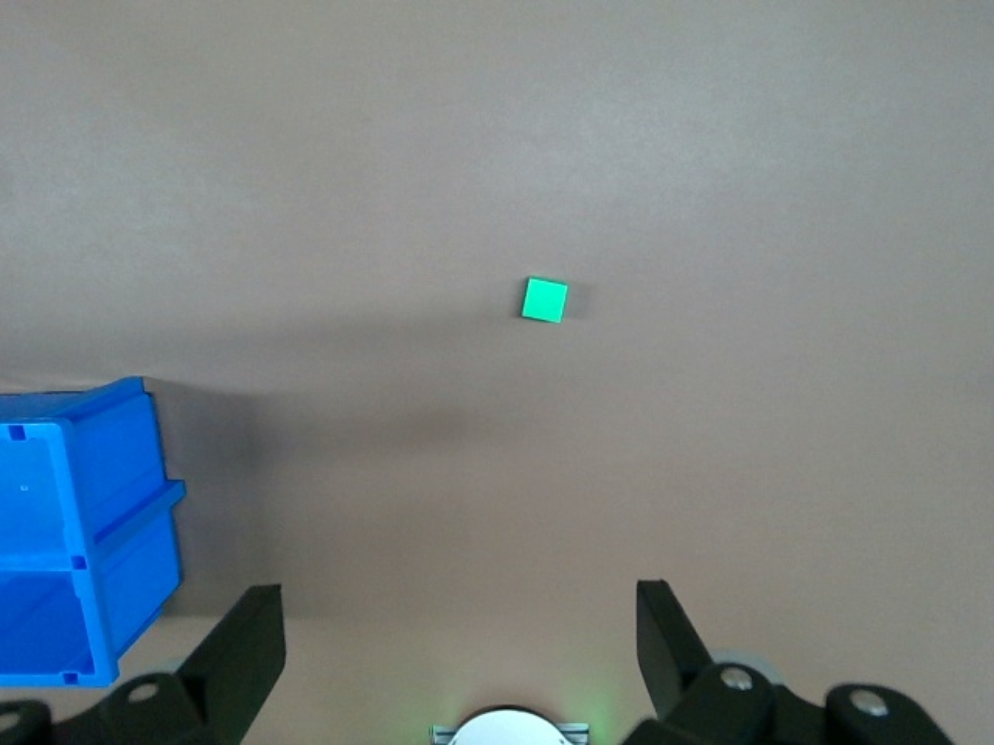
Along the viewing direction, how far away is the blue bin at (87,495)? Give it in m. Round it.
0.51 metres
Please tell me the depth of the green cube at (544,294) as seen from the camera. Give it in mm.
551 millimetres
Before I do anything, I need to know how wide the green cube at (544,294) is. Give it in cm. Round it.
4 centimetres
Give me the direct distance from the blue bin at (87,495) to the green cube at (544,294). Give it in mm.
435 millimetres
